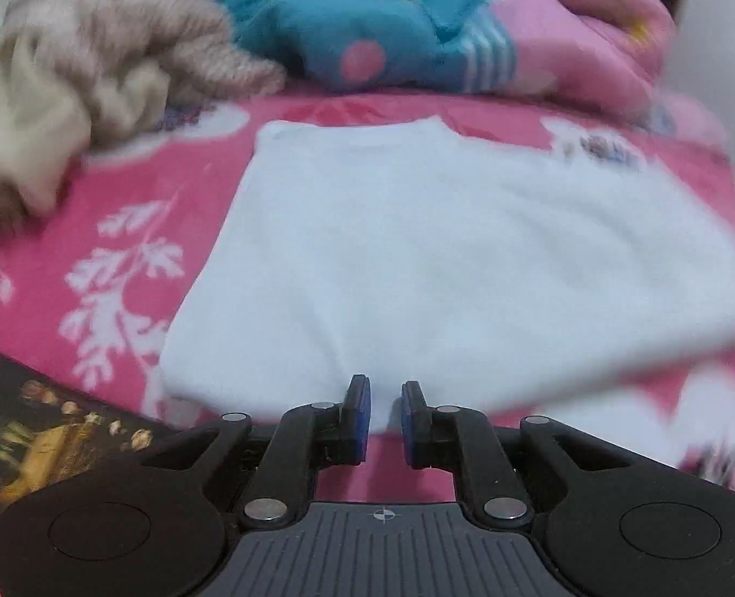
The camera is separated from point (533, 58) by 49.0 centimeters.
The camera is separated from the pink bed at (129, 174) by 28.2 centimeters.
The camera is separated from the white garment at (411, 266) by 19.3 centimeters.
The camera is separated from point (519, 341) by 16.4 centimeters.
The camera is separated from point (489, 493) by 6.4 centimeters.
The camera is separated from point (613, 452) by 7.3 centimeters.
